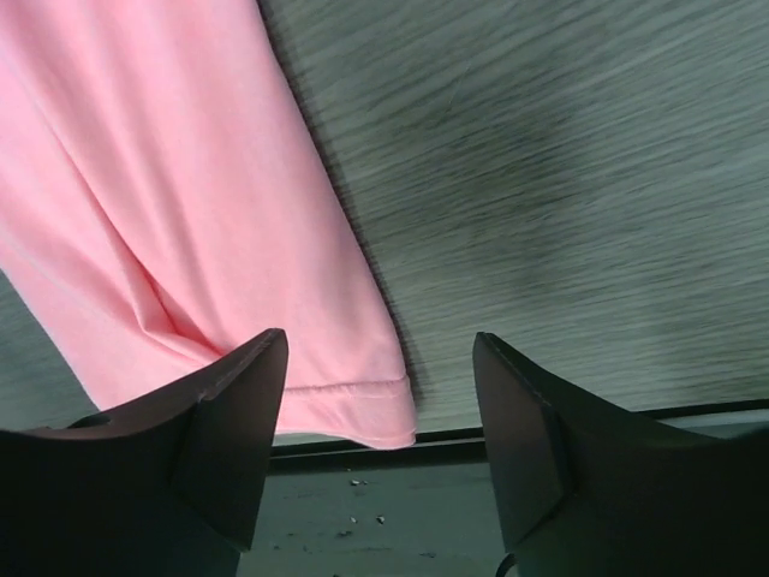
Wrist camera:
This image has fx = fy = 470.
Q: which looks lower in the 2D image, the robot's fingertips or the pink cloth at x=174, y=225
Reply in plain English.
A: In the 2D image, the robot's fingertips appear lower than the pink cloth at x=174, y=225.
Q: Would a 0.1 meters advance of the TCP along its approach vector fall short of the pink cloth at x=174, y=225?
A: no
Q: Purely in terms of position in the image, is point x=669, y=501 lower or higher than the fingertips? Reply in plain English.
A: In the image, point x=669, y=501 appears lower than the fingertips.
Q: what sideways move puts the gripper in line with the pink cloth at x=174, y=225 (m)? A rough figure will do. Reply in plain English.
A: Relative to the jaws, the side-to-side position of the pink cloth at x=174, y=225 is 0.08 meters left.
